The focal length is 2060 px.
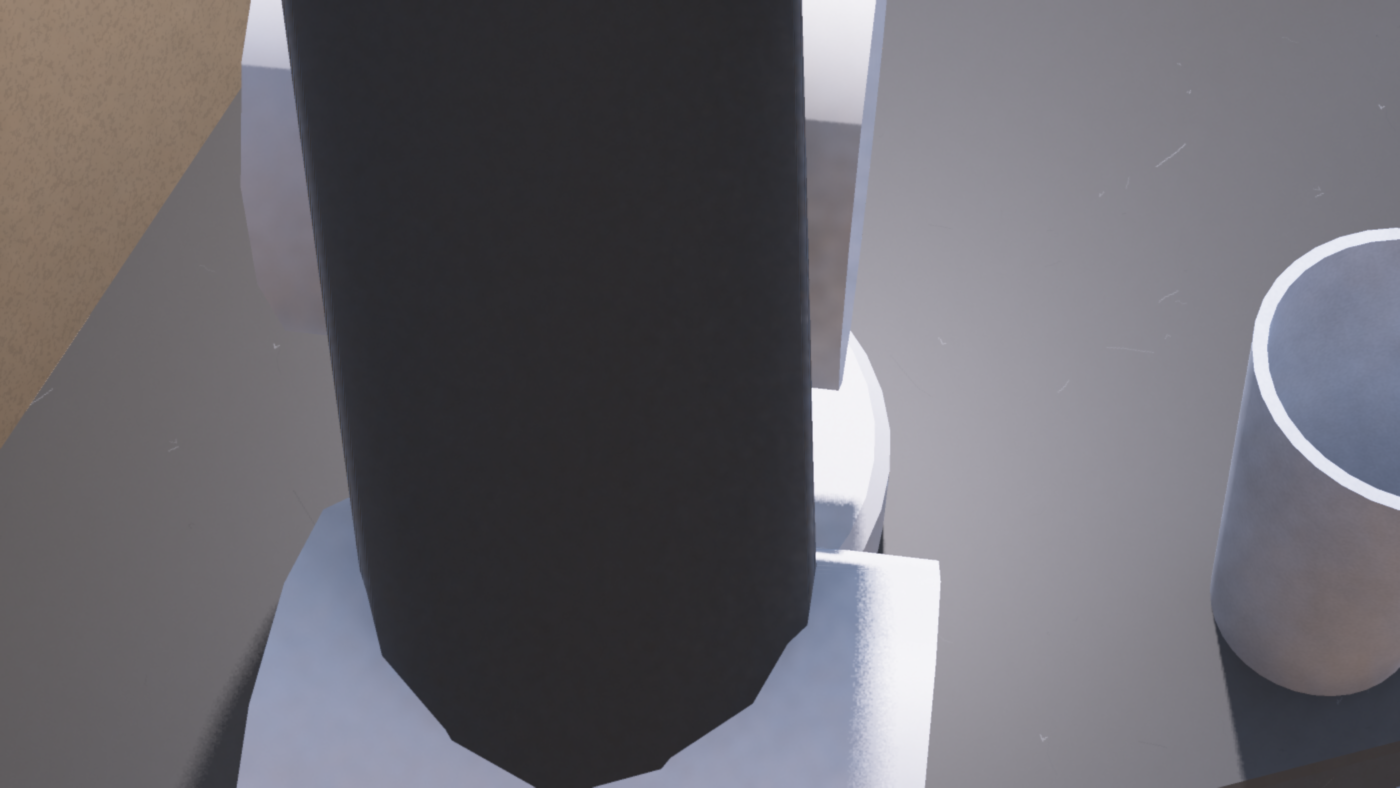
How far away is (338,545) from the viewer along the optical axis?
1.165ft

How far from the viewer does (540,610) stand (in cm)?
31.2

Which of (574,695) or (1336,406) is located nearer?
(574,695)

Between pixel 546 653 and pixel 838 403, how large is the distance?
0.675ft

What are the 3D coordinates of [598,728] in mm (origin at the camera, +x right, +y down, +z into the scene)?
(-16, 52, 322)

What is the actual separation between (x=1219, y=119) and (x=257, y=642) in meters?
0.311

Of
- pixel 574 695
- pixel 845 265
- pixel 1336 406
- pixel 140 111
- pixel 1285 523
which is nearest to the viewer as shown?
pixel 574 695

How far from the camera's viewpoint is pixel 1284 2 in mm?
628

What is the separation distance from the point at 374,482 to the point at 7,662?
0.235 meters

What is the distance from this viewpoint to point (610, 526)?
0.306 m

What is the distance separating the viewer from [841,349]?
1.250 feet

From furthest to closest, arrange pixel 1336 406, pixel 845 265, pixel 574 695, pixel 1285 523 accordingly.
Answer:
pixel 1336 406
pixel 1285 523
pixel 845 265
pixel 574 695

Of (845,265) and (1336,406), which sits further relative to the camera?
(1336,406)

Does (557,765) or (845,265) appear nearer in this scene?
(557,765)

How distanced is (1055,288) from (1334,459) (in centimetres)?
9.7

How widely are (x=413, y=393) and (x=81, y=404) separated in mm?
281

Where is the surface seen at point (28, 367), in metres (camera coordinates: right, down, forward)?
(-0.179, -0.007, 0.548)

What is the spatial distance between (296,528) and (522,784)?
0.220m

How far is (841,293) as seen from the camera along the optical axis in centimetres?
36.5

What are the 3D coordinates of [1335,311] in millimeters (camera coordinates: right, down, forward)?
(142, -18, 462)

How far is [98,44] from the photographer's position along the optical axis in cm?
53.4

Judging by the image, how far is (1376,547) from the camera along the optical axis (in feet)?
1.397

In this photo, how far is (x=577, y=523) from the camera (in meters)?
0.306
